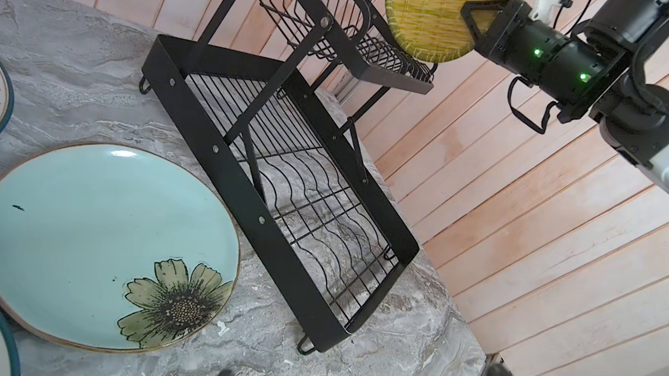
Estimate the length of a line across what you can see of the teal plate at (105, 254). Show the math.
True size ≈ 18.6 cm
Opposite edges: (88, 348), (125, 146)
Apparent size = √((125 − 88)² + (348 − 146)²) = 205 px
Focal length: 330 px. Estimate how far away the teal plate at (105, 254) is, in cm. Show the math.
Depth = focal length × true size ÷ apparent size = 330 × 18.6 ÷ 205 = 29.9 cm
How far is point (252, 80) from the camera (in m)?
0.584
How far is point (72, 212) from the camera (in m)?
0.297
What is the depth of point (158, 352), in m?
0.288
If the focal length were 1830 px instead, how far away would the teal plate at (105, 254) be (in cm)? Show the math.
Depth = focal length × true size ÷ apparent size = 1830 × 18.6 ÷ 205 = 166.0 cm
